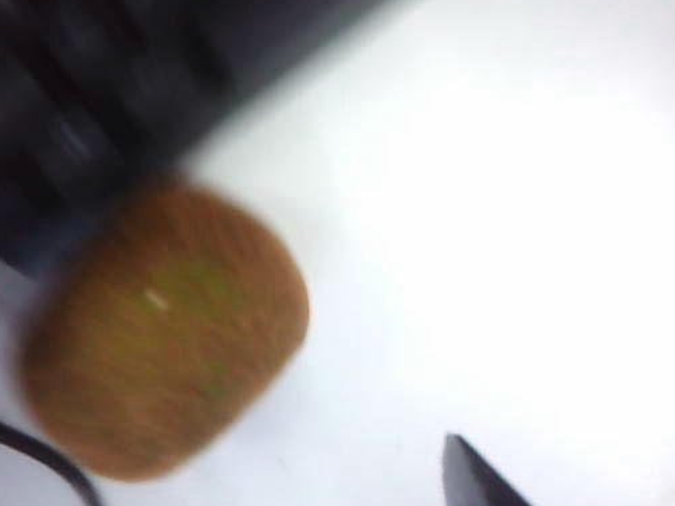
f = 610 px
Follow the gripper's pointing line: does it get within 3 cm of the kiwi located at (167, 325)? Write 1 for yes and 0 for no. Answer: 1
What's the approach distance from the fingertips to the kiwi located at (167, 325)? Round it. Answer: 3 cm along the approach axis.
